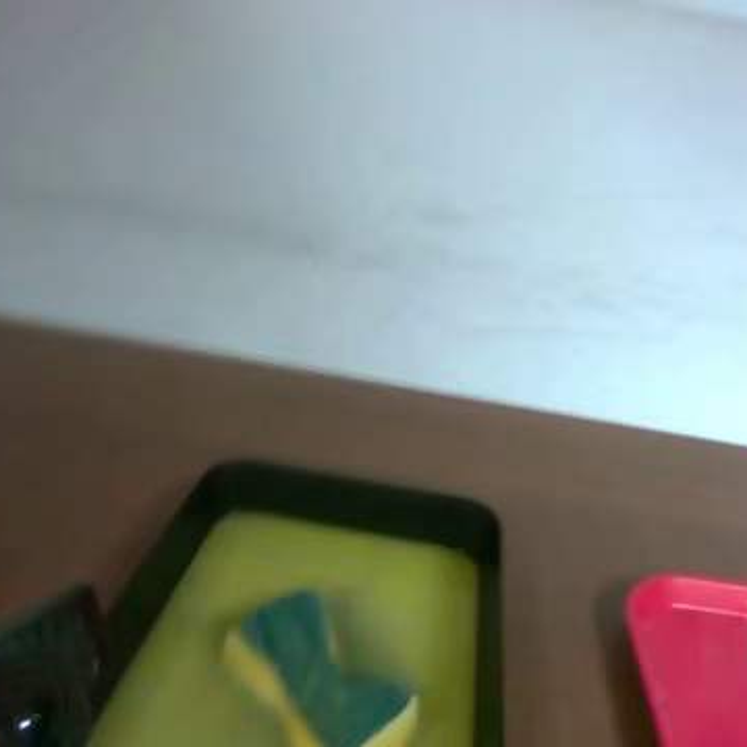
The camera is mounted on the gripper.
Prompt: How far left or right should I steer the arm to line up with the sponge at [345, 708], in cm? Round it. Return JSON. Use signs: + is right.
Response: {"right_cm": -4}

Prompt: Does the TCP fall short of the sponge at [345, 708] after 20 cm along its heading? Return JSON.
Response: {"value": false}

